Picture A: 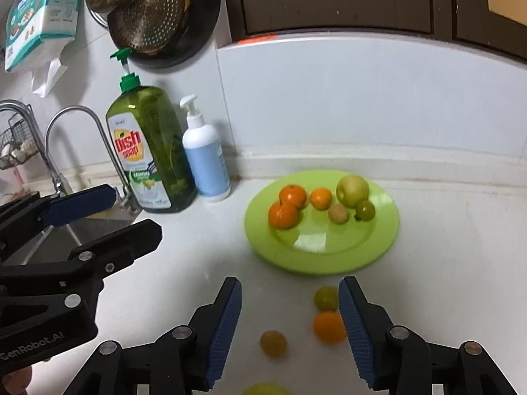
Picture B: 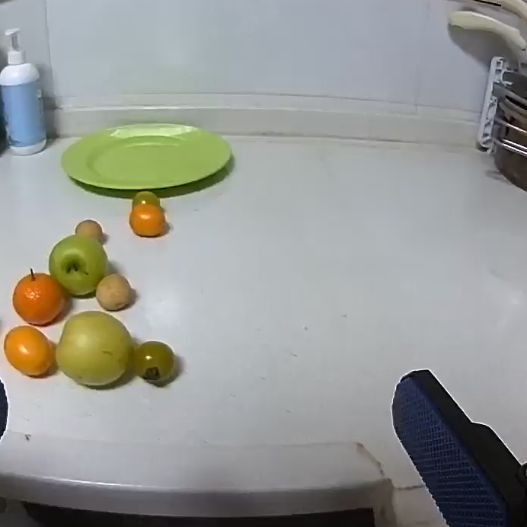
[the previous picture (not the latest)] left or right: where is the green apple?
right
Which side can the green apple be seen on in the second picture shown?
left
